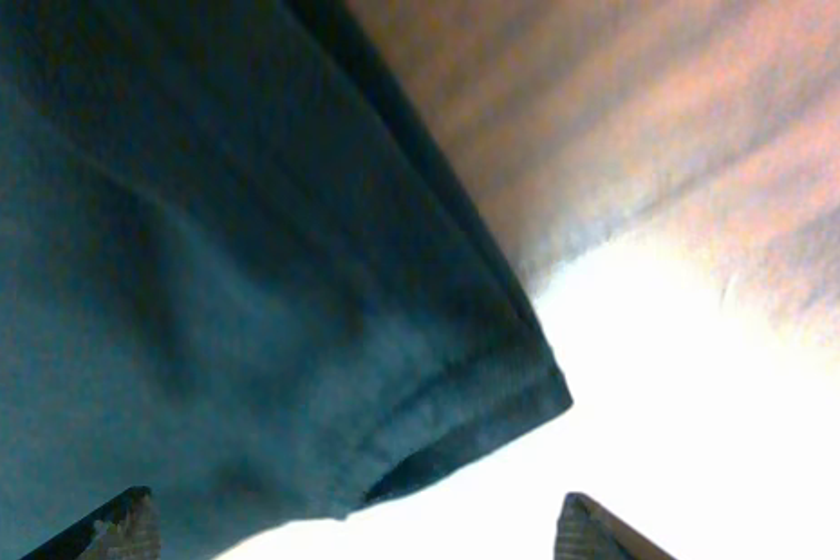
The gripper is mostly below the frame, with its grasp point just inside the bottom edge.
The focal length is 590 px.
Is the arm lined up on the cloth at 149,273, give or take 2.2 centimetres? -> no
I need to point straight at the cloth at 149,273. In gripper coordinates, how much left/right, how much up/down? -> 3.7 centimetres to the left, then 3.6 centimetres up
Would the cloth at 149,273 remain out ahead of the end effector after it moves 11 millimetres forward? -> yes
